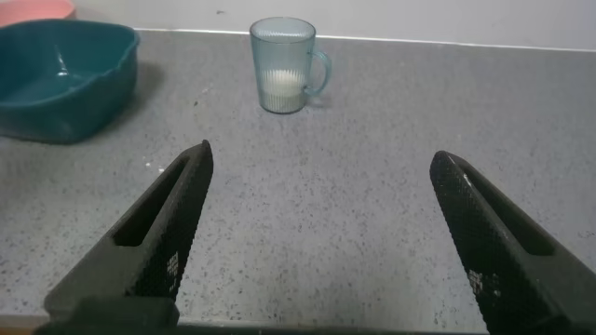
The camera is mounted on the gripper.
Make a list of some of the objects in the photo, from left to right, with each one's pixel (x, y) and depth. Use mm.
- teal plastic basin: [61, 81]; 463 mm
- clear glass mug: [283, 51]; 364 mm

